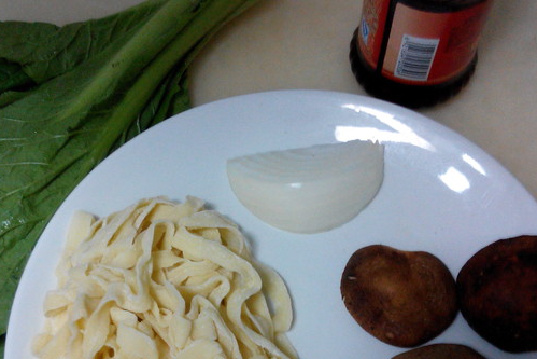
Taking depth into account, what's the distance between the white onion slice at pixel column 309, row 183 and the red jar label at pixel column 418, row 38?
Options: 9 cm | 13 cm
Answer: 9 cm
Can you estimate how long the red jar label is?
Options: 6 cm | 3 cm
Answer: 6 cm
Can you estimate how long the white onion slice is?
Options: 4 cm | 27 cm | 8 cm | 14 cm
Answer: 8 cm
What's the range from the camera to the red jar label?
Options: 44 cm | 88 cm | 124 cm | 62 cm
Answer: 44 cm
